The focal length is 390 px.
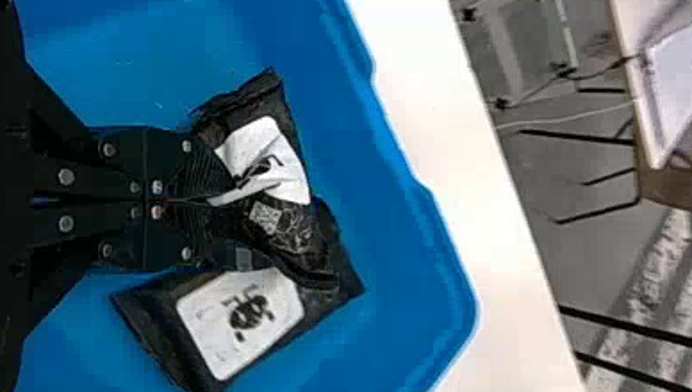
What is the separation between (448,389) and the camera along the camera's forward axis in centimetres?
38.5

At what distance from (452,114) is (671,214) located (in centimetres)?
360.4

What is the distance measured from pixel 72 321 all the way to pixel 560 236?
223.9 cm

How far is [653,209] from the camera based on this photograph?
277.3cm

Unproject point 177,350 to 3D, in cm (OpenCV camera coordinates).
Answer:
(-9.3, 8.6, 21.4)

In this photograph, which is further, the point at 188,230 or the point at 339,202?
the point at 339,202

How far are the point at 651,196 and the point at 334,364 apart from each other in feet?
5.949

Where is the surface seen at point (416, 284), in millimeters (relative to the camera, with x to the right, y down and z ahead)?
(55, 69, 300)

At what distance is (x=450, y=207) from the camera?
15.16 inches

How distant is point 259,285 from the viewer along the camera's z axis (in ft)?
0.776

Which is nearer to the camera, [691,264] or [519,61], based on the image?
[519,61]

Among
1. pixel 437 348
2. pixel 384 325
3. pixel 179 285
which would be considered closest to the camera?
pixel 179 285

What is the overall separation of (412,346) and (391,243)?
7.8cm

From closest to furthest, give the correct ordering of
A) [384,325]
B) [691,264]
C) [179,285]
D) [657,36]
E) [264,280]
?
[179,285] → [264,280] → [384,325] → [657,36] → [691,264]

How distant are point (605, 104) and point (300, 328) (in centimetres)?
264.9

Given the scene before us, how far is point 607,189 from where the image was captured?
2.315 m

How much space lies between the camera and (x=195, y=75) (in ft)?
0.796

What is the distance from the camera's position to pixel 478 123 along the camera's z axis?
1.340ft

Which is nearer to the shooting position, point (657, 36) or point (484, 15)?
point (657, 36)

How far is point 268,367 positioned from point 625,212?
9.589 feet

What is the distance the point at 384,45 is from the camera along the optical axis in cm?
33.4

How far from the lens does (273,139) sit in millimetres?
194

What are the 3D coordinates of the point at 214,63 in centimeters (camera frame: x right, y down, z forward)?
(-8.4, -8.5, 25.0)
